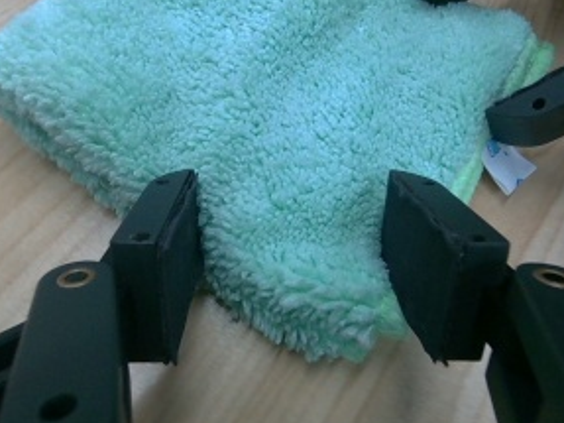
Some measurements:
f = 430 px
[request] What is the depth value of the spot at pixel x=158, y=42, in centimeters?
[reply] 10.3 cm.
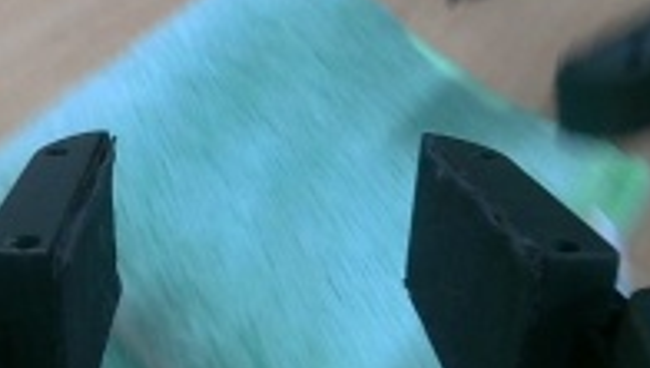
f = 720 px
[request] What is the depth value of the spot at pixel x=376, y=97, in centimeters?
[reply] 19.0 cm.
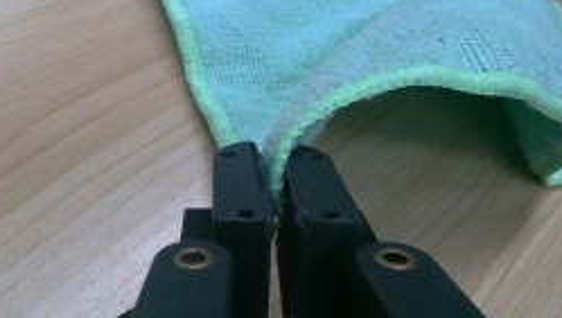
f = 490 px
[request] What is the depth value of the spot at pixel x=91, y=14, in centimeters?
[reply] 19.8 cm.
